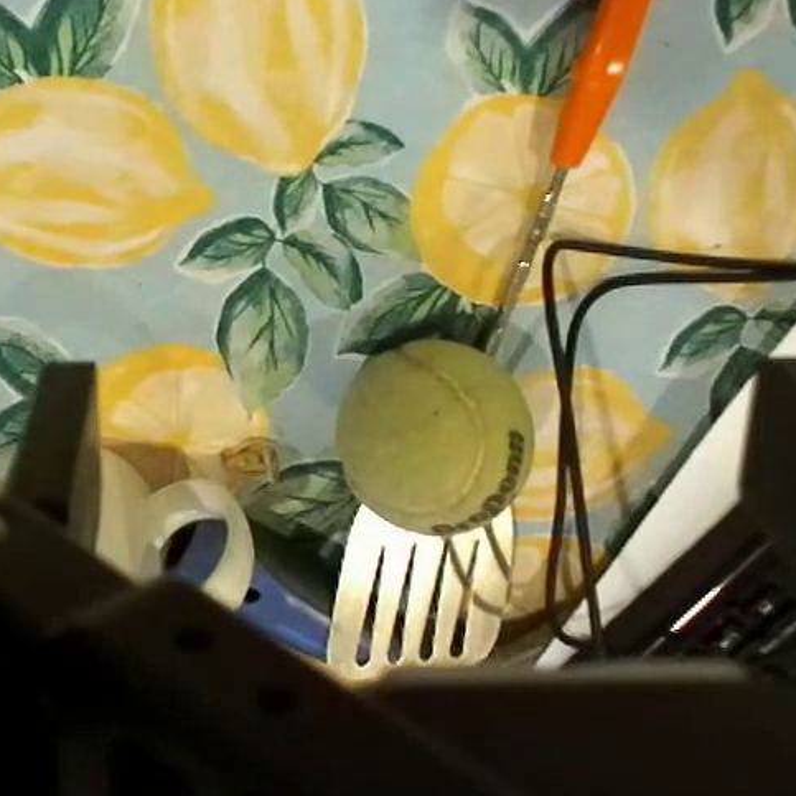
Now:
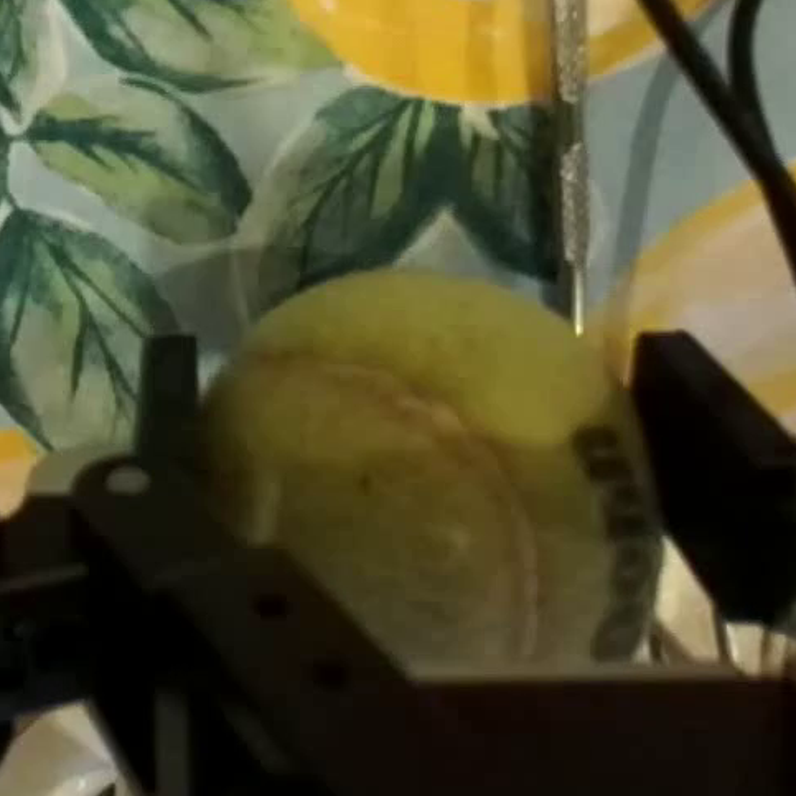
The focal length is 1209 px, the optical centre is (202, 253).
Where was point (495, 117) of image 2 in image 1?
[473, 305]
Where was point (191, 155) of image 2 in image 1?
[345, 272]
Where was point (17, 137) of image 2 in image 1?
[278, 240]
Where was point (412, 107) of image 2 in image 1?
[442, 289]
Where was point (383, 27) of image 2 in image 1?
[443, 253]
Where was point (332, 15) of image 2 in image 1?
[425, 241]
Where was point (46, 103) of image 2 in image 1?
[297, 231]
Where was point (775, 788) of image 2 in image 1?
on the gripper
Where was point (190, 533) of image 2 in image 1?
on the gripper
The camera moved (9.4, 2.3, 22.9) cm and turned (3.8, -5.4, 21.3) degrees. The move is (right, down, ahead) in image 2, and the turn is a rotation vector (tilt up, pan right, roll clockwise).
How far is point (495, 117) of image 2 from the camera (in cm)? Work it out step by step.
Match in image 1: (473, 305)
Lens distortion: small
Without the rotation = (473, 305) rotated by (-3.8, 5.4, -21.3) degrees = (609, 260)
Shift in y = 260 - 117 = 143 px
Pixels from centre = 260 - 253 = 7 px
Depth = (focal length × move down - pixels from centre × move ahead) / shift = (1209 × 2.3 - 7 × 22.9) / 143 = (2780.7 - 160.3) / 143 = 2620.4 / 143 = 18.3 cm
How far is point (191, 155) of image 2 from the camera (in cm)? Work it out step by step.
Match in image 1: (345, 272)
Lens distortion: small
Without the rotation = (345, 272) rotated by (-3.8, 5.4, -21.3) degrees = (472, 276)
Shift in x = 472 - 191 = 281 px
Pixels from centre = 472 - 202 = 270 px
Depth = (focal length × move right - pixels from centre × move ahead) / shift = (1209 × 9.4 - 270 × 22.9) / 281 = (11364.6 - 6183) / 281 = 5181.6 / 281 = 18.4 cm
